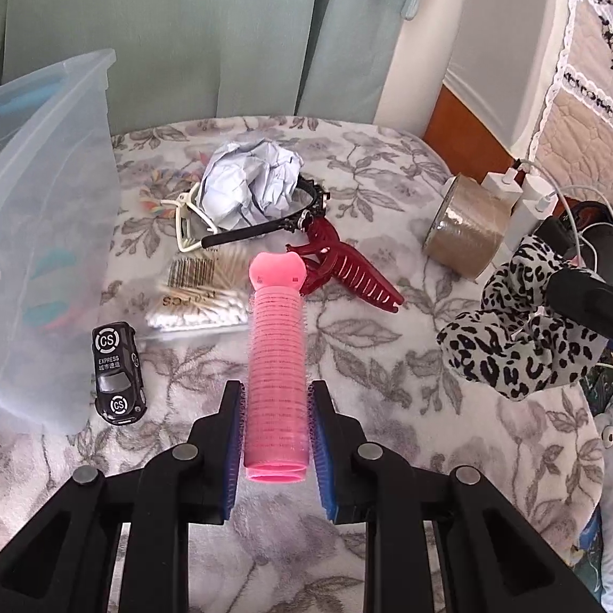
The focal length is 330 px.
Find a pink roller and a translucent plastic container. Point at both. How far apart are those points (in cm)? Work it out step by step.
Pink roller: pixel (278, 424), depth ≈ 10.1 cm
Translucent plastic container: pixel (23, 244), depth ≈ 14.1 cm
Offset across the image ≈ 15.8 cm
Depth offset = 14.1 - 10.1 = 4.0 cm
Straight-line distance = sqrt(offset across the image^2 + depth offset^2) = sqrt(15.8^2 + 4.0^2) = 16.3 cm
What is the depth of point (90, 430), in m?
0.188
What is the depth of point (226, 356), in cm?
22.5
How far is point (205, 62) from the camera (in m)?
0.297
